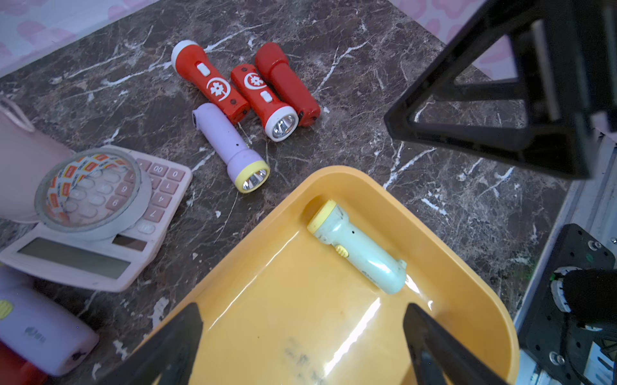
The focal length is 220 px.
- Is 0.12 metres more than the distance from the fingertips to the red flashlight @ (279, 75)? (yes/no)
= No
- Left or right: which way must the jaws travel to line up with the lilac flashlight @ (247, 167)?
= left
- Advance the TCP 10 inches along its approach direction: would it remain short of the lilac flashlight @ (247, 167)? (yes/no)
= No
